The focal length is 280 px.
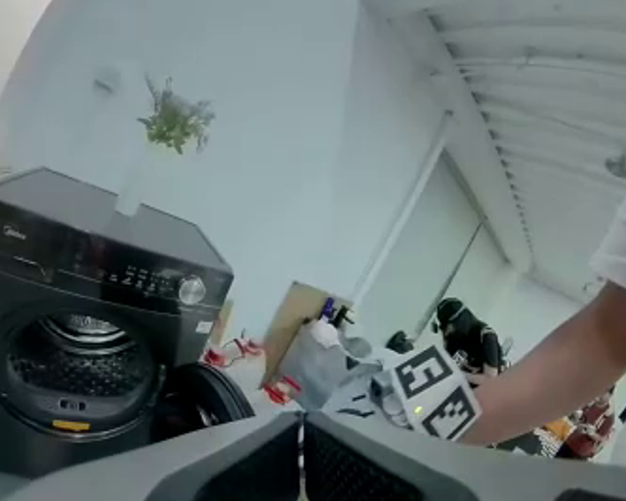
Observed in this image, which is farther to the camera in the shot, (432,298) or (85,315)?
(432,298)

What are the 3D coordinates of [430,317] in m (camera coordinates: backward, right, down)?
(-3.082, 1.357, 0.750)

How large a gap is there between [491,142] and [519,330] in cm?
315.0

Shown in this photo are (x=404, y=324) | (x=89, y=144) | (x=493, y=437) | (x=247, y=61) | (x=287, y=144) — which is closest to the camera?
(x=493, y=437)

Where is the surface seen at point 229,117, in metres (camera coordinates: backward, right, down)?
(-1.175, -0.361, -0.589)

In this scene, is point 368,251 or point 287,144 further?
point 368,251

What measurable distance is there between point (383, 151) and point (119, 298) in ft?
5.33

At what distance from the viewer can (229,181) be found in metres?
1.26

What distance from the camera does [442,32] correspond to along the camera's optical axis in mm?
1511

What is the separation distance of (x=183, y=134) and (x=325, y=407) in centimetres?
144.8

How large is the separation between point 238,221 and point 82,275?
91.1 cm

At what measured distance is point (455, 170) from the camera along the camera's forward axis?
2.41 meters

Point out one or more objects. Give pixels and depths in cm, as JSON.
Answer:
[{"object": "machine", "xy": [85, 338], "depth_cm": 78.6}]

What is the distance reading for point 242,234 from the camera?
1.38m

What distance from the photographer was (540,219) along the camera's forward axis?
2770 millimetres

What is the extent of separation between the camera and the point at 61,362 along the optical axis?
0.64 m

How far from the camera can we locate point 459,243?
2.86 m

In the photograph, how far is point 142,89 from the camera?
96.5 centimetres
